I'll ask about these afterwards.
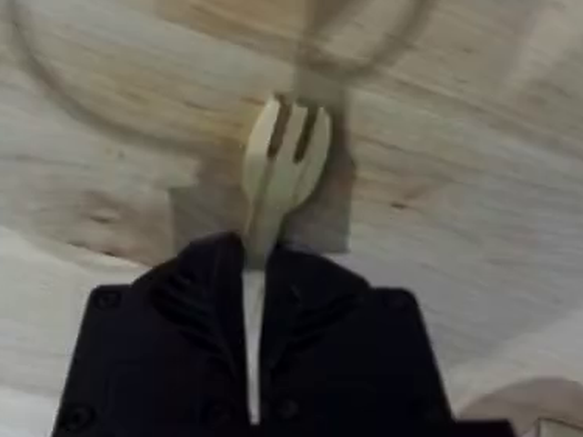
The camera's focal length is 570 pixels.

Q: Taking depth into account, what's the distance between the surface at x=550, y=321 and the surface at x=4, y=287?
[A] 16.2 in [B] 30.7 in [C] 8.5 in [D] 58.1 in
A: C
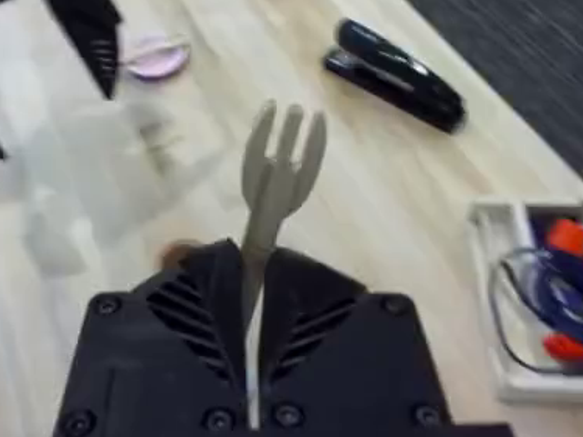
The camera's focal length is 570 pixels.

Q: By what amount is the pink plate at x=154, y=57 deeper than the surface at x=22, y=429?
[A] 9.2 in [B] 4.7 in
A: A
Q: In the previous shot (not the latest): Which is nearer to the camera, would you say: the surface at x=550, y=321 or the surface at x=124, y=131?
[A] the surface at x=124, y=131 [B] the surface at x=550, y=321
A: A
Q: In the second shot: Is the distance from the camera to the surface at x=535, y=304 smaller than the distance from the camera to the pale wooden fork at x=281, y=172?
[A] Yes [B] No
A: B
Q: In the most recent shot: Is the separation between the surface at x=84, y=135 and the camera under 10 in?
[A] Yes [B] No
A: B
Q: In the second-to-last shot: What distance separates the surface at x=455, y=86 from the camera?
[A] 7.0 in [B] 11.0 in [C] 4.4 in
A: A
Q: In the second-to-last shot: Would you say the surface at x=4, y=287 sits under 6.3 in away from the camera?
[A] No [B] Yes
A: A
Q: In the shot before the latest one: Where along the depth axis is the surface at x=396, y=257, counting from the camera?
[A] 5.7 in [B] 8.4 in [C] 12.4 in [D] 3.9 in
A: B
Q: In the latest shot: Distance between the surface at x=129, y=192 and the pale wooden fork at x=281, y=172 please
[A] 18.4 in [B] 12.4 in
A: A
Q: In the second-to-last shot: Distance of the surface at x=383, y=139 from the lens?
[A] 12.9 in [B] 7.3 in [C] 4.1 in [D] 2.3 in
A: B
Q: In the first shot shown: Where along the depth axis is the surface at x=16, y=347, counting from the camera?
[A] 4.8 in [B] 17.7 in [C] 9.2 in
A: C
